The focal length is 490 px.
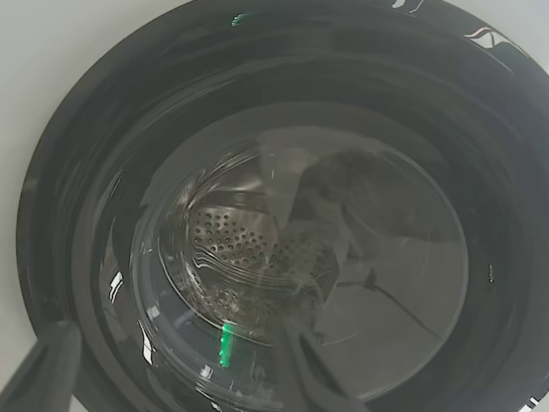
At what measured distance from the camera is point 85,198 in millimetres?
389

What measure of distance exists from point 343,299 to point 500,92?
0.739 ft

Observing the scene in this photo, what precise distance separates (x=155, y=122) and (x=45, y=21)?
11.0cm

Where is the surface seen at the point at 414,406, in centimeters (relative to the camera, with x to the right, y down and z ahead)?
(13.4, 19.2, 47.1)

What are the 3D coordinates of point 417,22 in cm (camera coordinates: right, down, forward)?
(8.7, -11.3, 34.4)

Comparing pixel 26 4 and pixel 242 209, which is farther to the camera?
pixel 242 209

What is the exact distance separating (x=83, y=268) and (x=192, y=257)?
0.370 ft

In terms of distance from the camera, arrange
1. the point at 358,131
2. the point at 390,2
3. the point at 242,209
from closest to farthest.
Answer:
1. the point at 390,2
2. the point at 358,131
3. the point at 242,209

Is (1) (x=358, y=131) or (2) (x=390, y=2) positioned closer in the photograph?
(2) (x=390, y=2)

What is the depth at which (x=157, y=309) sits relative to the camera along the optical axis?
0.486m

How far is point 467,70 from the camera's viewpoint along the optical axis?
35.8cm

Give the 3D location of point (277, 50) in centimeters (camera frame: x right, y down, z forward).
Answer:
(0.0, -10.4, 35.6)

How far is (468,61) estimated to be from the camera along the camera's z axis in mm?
355

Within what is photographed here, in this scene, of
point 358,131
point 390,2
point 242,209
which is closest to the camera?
point 390,2

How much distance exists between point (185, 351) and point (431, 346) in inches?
9.48

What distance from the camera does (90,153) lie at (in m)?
0.374

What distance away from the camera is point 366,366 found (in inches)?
19.24

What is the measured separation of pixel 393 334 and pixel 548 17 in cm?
27.6

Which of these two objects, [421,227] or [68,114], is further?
[421,227]

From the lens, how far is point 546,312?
0.414 m

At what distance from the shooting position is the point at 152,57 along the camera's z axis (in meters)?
0.348

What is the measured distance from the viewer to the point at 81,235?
401 millimetres

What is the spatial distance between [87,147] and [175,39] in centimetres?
10.4
